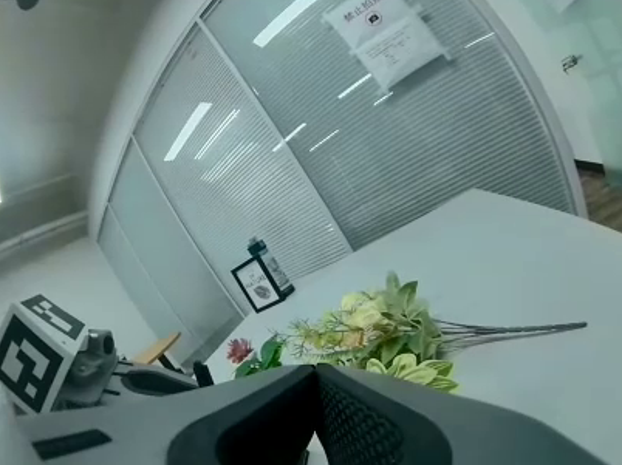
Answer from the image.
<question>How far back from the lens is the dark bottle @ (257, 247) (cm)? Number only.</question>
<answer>88.0</answer>
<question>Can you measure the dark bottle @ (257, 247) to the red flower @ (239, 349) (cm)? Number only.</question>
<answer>47.9</answer>
